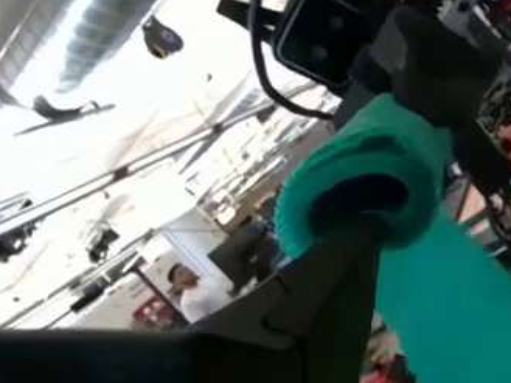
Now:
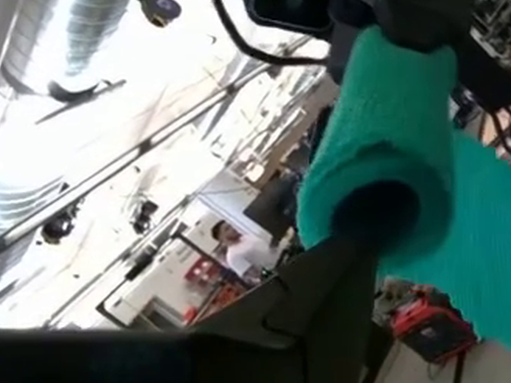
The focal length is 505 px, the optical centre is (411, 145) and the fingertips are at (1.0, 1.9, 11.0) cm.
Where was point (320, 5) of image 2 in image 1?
[343, 62]
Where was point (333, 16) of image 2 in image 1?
[352, 75]
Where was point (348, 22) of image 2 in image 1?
[365, 84]
